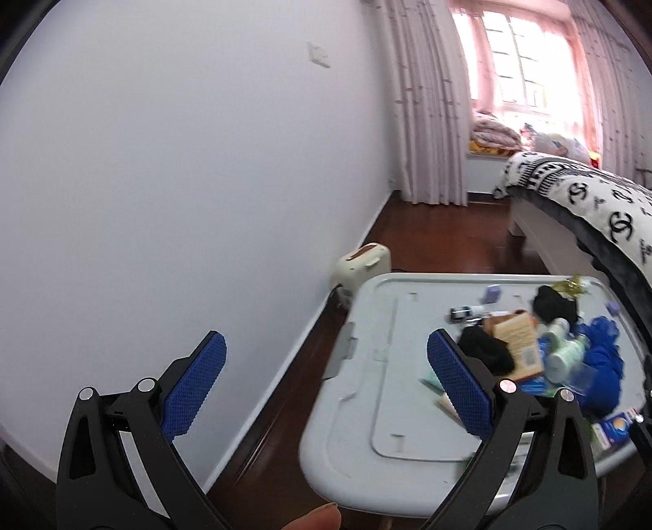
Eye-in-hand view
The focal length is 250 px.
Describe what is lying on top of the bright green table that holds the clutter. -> The table is white, not bright green, and it holds a mix of small items including bottles and dark and blue bundles.
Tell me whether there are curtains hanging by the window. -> Yes, curtains hang by the window.
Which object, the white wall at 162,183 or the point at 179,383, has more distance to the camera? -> white wall at 162,183
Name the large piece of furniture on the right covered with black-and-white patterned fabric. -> A bed
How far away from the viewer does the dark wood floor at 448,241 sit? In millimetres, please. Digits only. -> 1505
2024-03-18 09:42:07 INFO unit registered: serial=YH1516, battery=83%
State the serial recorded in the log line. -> YH1516
